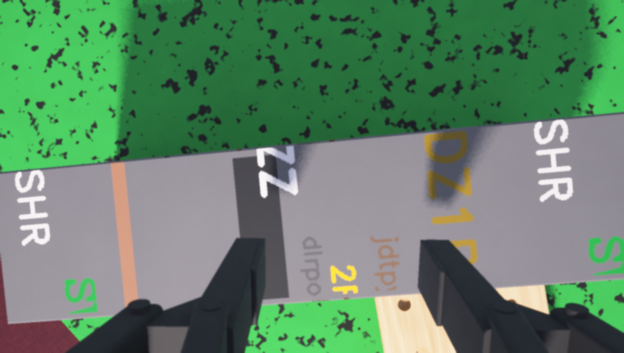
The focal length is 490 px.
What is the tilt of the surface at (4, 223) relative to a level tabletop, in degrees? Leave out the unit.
0

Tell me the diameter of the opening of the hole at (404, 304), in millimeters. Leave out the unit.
7

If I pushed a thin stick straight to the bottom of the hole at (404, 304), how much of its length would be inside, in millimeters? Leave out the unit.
5

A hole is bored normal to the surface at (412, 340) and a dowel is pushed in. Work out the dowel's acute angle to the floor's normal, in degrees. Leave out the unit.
0

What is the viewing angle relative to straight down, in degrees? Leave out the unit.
4

